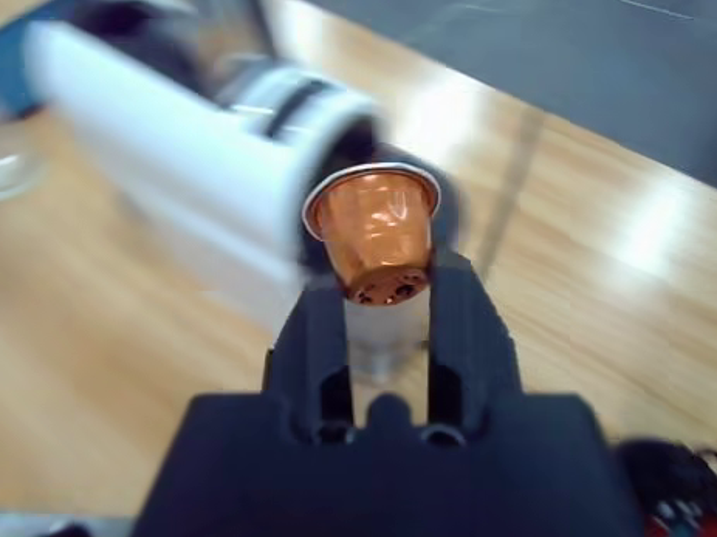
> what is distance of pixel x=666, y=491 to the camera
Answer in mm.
~325 mm.
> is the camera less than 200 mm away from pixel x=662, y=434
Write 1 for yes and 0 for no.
0
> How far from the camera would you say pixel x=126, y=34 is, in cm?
~26.6 cm.
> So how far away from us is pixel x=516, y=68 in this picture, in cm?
~184.9 cm.
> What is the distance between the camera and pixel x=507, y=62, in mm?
~1868 mm.
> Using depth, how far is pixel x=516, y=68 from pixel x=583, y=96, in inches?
~11.2 in.
